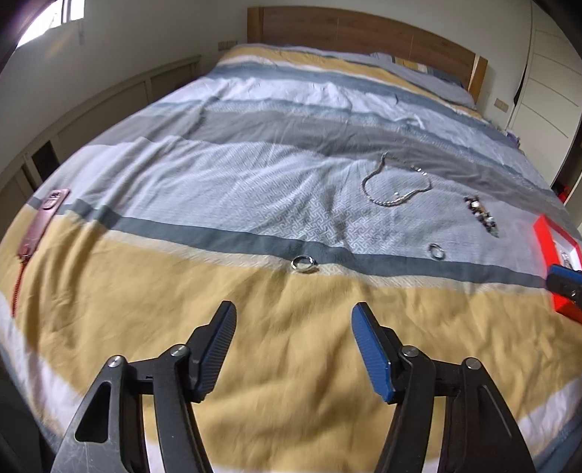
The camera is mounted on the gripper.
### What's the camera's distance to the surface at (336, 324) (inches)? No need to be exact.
Depth: 6 in.

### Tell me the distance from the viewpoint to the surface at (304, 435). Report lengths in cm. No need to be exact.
11 cm from the camera.

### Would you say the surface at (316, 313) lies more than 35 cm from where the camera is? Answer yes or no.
no

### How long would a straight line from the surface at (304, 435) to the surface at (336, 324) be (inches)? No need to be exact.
About 4 in.

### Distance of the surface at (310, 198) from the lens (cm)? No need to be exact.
Roughly 26 cm.

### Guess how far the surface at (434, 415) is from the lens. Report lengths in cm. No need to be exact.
Roughly 11 cm from the viewpoint.

